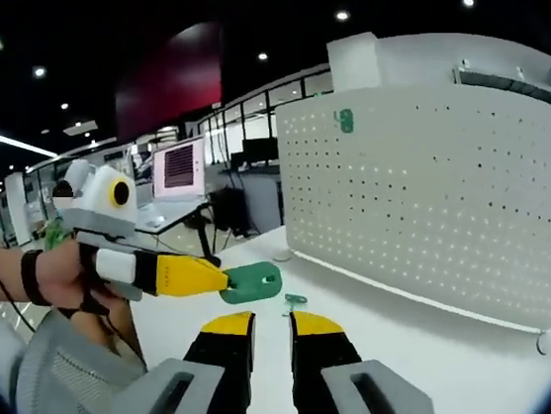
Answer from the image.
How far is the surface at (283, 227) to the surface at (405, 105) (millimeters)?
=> 555mm.
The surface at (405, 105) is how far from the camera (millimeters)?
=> 247mm.
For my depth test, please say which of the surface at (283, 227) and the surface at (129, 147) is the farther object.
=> The surface at (129, 147).
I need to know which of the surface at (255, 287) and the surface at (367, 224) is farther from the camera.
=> The surface at (367, 224).
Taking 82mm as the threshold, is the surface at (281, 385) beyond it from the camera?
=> Yes.
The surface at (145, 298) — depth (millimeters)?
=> 383mm.
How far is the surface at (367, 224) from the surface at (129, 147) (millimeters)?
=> 6451mm.
